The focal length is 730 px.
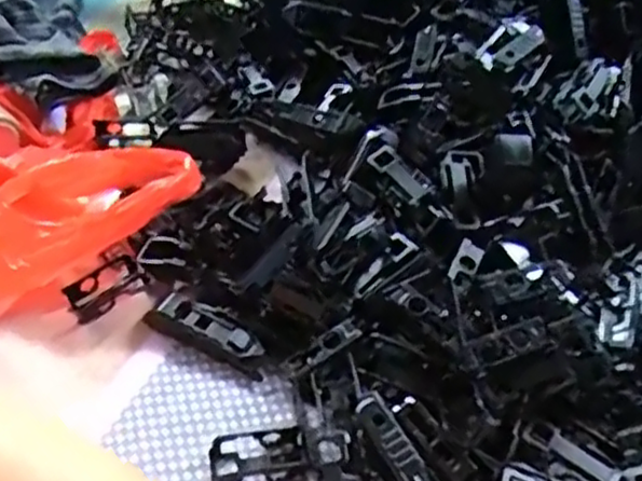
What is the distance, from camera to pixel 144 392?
0.323m

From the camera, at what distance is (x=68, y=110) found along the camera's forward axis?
452 millimetres

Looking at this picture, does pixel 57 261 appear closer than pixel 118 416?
No

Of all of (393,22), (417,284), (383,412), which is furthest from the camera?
(393,22)

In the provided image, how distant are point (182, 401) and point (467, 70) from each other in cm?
23.2

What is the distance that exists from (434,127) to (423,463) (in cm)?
18.3

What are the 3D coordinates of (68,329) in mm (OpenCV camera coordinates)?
(-123, 43, 350)

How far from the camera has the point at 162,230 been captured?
0.377 meters

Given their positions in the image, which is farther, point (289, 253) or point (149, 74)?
point (149, 74)

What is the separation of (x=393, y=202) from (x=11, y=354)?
0.197m

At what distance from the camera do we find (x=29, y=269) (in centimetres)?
34.7

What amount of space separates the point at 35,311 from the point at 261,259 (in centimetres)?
11.8

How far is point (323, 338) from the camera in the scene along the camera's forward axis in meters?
0.320

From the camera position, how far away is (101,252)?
1.168 feet

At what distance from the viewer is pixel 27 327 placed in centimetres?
35.0

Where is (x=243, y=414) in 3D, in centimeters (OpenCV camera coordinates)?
(-3.4, 7.7, 32.0)

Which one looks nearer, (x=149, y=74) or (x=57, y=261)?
(x=57, y=261)

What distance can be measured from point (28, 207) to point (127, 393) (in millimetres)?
132

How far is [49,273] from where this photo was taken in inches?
13.82

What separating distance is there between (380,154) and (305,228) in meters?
0.061

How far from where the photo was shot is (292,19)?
1.630ft

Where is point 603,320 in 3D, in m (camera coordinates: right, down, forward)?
(0.126, 0.036, 0.330)

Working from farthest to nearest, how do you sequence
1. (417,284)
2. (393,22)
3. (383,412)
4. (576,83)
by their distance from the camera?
(393,22) → (576,83) → (417,284) → (383,412)
